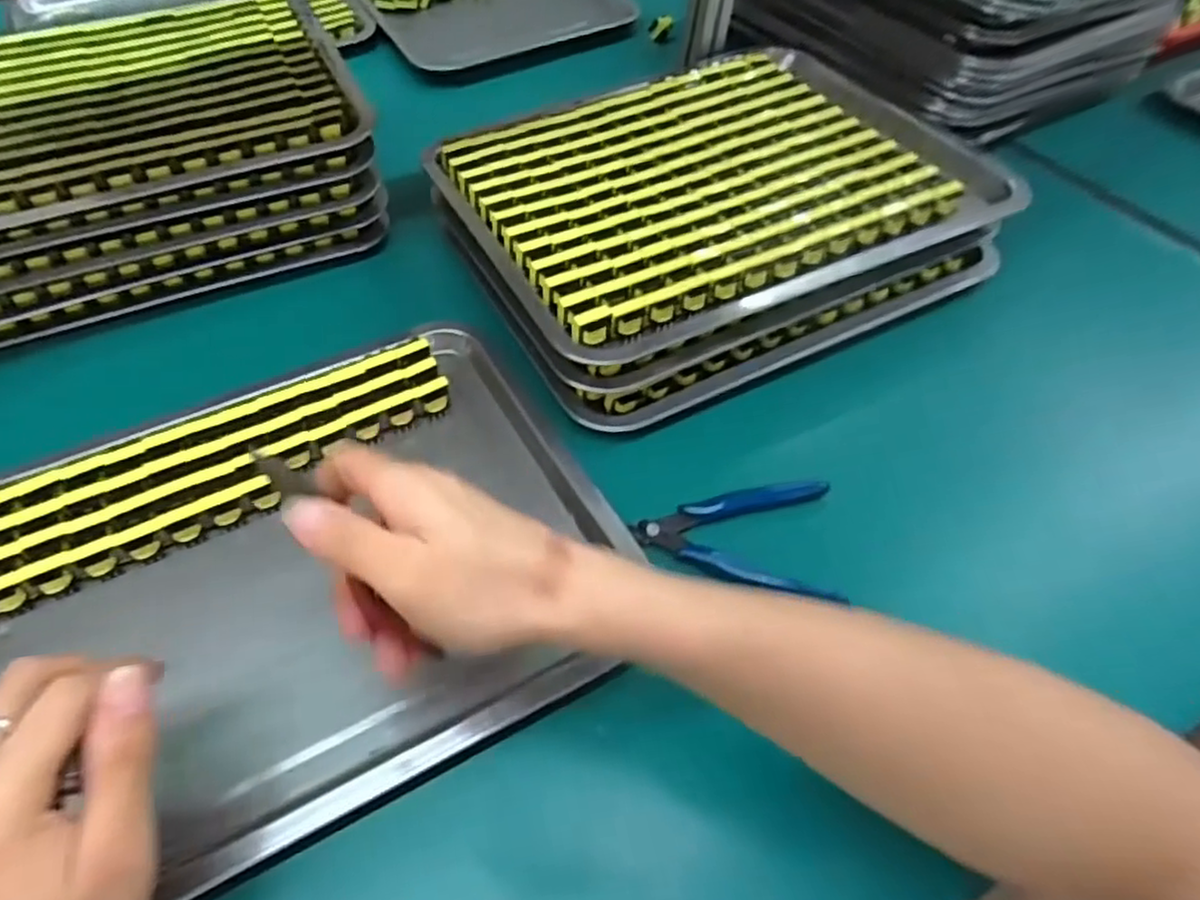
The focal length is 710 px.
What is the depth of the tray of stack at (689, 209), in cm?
55.2
